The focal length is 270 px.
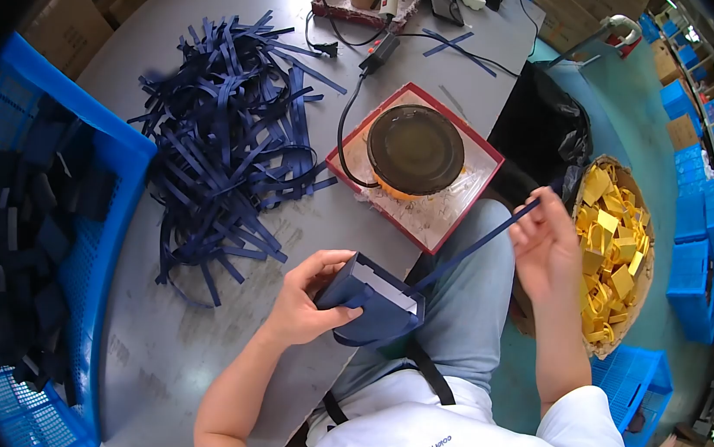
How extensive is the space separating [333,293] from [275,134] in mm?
253

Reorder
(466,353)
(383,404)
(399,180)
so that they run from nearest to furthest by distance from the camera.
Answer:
(399,180), (383,404), (466,353)

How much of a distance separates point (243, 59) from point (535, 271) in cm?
56.7

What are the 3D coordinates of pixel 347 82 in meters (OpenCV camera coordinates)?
(-0.018, -0.232, 0.399)

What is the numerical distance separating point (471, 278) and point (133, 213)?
606mm

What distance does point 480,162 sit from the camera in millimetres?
373

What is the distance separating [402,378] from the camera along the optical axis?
36.8cm

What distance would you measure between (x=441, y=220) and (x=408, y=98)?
20.1 cm

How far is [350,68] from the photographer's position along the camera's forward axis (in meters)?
0.404

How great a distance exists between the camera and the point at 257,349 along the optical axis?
0.847 ft

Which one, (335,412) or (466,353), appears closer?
(335,412)

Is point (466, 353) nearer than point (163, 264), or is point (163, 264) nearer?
point (163, 264)

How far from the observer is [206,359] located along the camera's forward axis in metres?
0.322

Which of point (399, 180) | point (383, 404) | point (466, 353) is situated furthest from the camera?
point (466, 353)

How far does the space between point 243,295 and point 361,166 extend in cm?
24.4

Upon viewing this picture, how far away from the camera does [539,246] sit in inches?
9.43

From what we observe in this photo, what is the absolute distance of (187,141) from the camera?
0.342m

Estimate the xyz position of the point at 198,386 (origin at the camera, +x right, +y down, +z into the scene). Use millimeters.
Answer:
(-263, 256, 320)

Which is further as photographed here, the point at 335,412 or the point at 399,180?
the point at 335,412

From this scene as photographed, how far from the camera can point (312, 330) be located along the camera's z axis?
0.244 meters

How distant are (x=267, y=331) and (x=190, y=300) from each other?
0.166 m

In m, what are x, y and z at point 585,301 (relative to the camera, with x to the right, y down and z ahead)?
(0.773, 0.250, 0.635)

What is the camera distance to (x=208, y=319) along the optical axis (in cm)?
32.8
